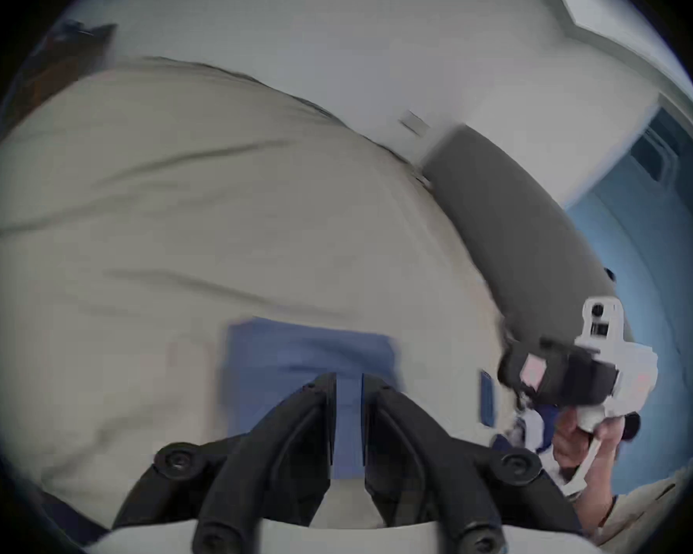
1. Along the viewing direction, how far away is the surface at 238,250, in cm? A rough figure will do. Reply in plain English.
Looking through the camera, the surface at 238,250 is about 28cm away.
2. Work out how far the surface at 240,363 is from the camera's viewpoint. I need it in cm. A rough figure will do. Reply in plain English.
The surface at 240,363 lies at roughly 20cm from the camera.
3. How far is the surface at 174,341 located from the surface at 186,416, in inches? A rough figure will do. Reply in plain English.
As the crow flies, the surface at 174,341 to the surface at 186,416 is 3in.
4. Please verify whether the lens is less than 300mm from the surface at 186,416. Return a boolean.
True
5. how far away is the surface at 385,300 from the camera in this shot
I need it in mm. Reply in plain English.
From the viewpoint of this photo, the surface at 385,300 is 397mm away.
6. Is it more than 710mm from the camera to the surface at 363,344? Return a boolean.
False
